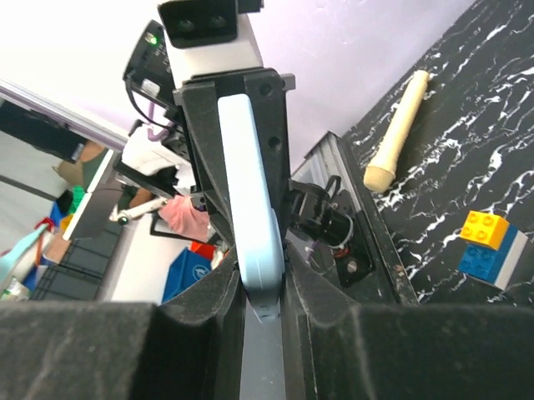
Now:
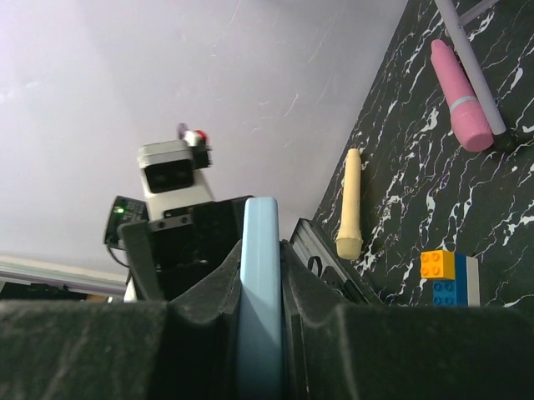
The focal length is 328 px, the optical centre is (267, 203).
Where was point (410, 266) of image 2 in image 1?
[440, 219]
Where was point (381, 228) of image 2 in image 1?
[422, 170]
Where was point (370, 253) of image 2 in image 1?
[397, 192]
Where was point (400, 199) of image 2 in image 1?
[459, 146]
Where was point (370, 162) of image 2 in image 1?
[438, 93]
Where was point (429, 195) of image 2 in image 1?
[498, 151]
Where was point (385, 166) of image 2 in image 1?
[454, 102]
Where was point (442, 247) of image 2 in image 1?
[489, 212]
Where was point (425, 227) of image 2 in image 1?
[477, 185]
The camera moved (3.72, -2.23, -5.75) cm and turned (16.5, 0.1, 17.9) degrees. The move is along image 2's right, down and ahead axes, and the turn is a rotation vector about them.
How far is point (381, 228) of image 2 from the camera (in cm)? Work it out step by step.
In image 1: (422, 170)
Lens distortion: small
Corrected for the turn = (422, 170) rotated by (-16.5, -0.1, -17.9) degrees = (417, 218)
Shift in x = 417 - 381 = 36 px
Pixels from centre = 417 - 267 = 150 px
Depth = (focal length * move right - pixels from centre * move ahead) / shift = (328 * 3.72 - 150 * (-5.75)) / 36 = (1220.16 - (-862.5)) / 36 = 2082.66 / 36 = 57.9 cm
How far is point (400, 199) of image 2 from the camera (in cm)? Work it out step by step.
In image 1: (459, 146)
Lens distortion: small
Corrected for the turn = (459, 146) rotated by (-16.5, -0.1, -17.9) degrees = (440, 185)
Shift in x = 440 - 400 = 40 px
Pixels from centre = 440 - 267 = 173 px
Depth = (focal length * move right - pixels from centre * move ahead) / shift = (328 * 3.72 - 173 * (-5.75)) / 40 = (1220.16 - (-994.75)) / 40 = 2214.91 / 40 = 55.4 cm
